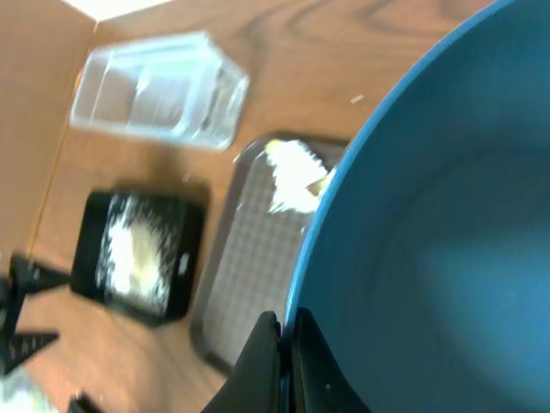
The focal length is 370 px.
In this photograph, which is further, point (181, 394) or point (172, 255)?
point (172, 255)

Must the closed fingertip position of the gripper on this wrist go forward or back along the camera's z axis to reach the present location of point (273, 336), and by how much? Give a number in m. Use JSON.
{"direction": "back", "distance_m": 0.018}

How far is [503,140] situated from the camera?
4.99 inches

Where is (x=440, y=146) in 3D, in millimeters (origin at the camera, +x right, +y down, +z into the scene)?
(53, -19, 119)

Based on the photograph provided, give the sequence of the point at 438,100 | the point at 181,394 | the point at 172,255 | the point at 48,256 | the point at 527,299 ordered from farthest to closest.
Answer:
the point at 48,256 > the point at 172,255 > the point at 181,394 > the point at 527,299 > the point at 438,100

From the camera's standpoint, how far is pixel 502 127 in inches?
4.87

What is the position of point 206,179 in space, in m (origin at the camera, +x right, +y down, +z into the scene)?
(-0.100, -0.040, 0.549)

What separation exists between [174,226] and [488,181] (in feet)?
1.62

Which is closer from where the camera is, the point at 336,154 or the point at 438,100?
the point at 438,100

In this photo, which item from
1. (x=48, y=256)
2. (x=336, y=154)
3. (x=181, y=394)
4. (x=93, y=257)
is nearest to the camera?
(x=336, y=154)

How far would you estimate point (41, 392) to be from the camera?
0.71 m

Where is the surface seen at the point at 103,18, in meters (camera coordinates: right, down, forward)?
(-0.404, -0.442, 0.867)

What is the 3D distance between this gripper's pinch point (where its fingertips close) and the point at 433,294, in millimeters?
68

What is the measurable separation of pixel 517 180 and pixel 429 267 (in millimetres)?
44

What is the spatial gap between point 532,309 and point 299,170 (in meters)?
0.31

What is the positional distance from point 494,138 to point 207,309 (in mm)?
439

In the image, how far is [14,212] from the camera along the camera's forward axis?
82.0cm

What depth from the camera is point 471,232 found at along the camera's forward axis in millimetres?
132

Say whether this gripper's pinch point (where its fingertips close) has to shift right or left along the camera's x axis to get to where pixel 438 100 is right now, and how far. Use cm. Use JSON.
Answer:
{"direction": "right", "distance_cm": 4.8}

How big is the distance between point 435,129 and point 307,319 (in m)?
0.07

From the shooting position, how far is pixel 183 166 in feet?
1.92

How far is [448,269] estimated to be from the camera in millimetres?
132

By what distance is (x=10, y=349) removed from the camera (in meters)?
0.45

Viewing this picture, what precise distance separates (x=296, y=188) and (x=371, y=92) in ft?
0.45

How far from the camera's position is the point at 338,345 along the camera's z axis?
11.2cm

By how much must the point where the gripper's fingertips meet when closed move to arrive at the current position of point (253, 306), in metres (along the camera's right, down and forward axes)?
(-0.025, 0.088, 0.361)

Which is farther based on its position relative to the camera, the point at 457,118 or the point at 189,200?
the point at 189,200
